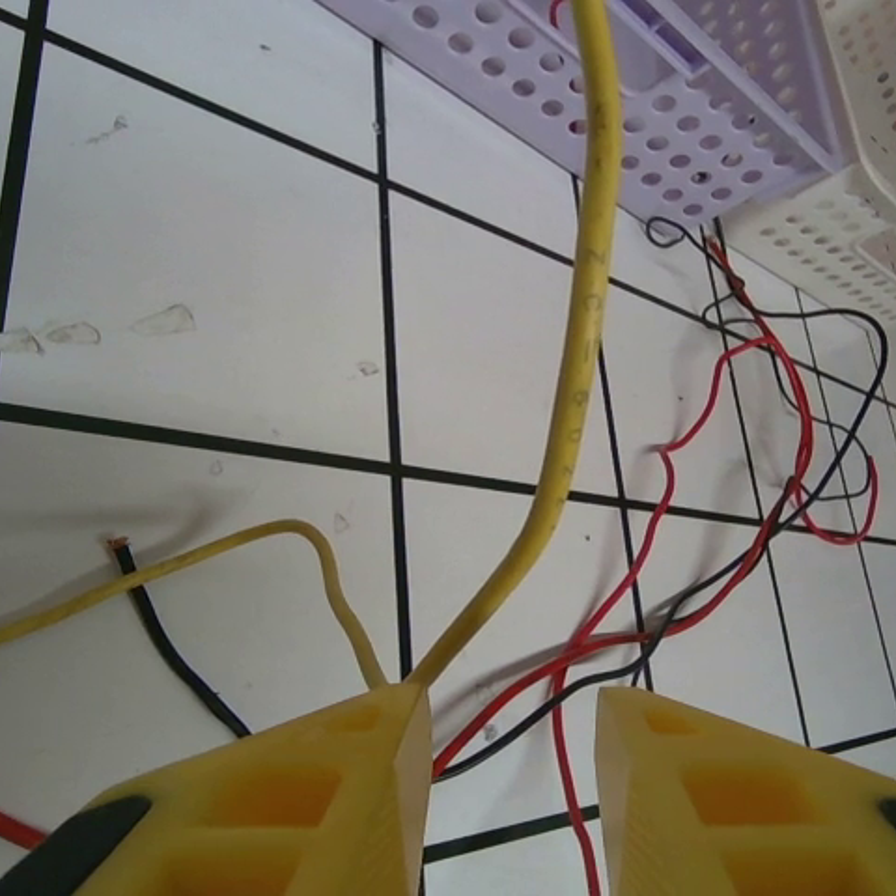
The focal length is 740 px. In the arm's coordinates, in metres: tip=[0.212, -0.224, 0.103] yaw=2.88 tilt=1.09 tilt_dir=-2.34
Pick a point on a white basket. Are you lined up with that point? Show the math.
White basket: pixel (831, 238)
Spot straight below the gripper: (213, 747)
Error right in the picture ≈ 0.271 m
Error up in the picture ≈ 0.258 m
Picture right, in the arm's axes = (cos(yaw), sin(yaw)) = (cos(2.88), sin(2.88)) = (-0.966, 0.259)
Picture up, in the arm's axes = (-sin(yaw), cos(yaw)) = (-0.259, -0.966)
Move = error right × picture right + error up × picture up = 0.271 × (-0.966, 0.259) + 0.258 × (-0.259, -0.966) = (-0.329, -0.179) m
Target = tip + move = (0.212, -0.224) + (-0.329, -0.179) = (-0.117, -0.403) m
Distance to move = √((-0.329)² + (-0.179)²) = 0.375 m
Lined up (within 0.02 m)? 0.375 ≥ 0.02, so no
